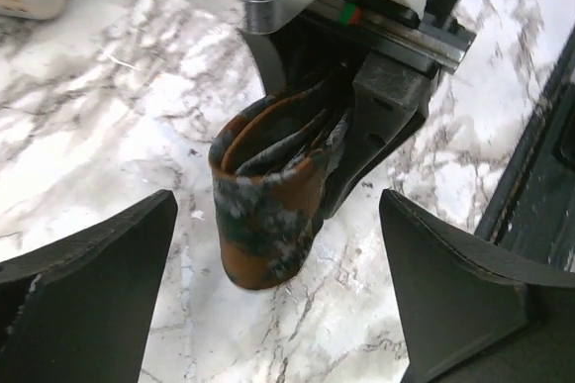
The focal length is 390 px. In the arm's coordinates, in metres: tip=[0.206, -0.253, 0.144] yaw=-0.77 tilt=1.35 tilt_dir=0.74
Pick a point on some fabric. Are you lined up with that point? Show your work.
Fabric: pixel (273, 157)
Going straight down, the gripper lands at: (277, 199)
Gap right in the picture ≈ -0.001 m
Gap up in the picture ≈ 0.021 m
Picture right, in the arm's axes = (cos(yaw), sin(yaw)) = (cos(-0.77), sin(-0.77)) = (0.718, -0.696)
Picture up, in the arm's axes = (-sin(yaw), cos(yaw)) = (0.696, 0.718)
Move = gap right × picture right + gap up × picture up = -0.001 × (0.718, -0.696) + 0.021 × (0.696, 0.718) = (0.014, 0.016) m
Target = tip + move = (0.206, -0.253) + (0.014, 0.016) = (0.220, -0.237) m
Length of the move = √(0.014² + 0.016²) = 0.021 m
Lined up (within 0.02 m)? 0.021 ≥ 0.02, so no
